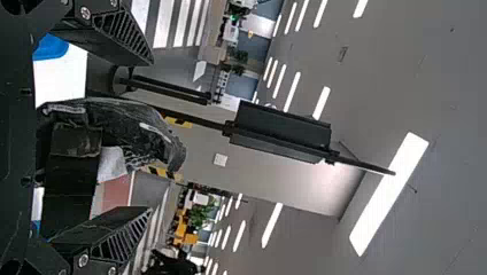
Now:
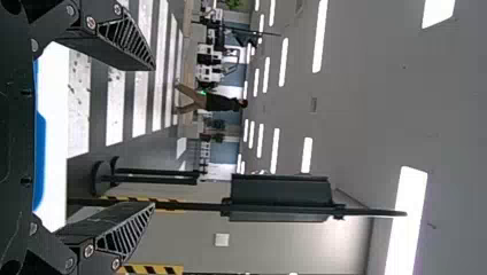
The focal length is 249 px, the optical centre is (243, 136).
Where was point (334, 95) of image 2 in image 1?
[367, 47]
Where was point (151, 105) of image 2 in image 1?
[176, 17]
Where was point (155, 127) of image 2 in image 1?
[177, 43]
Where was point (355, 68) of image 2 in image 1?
[399, 20]
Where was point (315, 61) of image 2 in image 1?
[359, 4]
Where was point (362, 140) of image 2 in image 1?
[379, 99]
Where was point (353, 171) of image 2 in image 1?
[360, 128]
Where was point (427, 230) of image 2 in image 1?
[408, 193]
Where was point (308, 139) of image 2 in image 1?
[326, 88]
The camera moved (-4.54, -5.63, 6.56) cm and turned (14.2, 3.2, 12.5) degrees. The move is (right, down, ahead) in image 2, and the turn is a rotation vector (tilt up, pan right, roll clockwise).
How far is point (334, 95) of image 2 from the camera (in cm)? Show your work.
Match in image 1: (367, 47)
Lens distortion: small
Corrected for the turn = (367, 47) rotated by (-14.2, -3.2, -12.5) degrees = (329, 92)
Shift in x = 329 - 334 = -5 px, too small to triangulate
Depth by eye ~ 355.6 cm
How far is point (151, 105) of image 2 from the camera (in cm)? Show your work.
Match in image 1: (176, 17)
Lens distortion: small
Corrected for the turn = (176, 17) rotated by (-14.2, -3.2, -12.5) degrees = (150, 101)
Shift in y = 101 - 105 = -4 px, too small to triangulate
Depth by eye ~ 382.2 cm
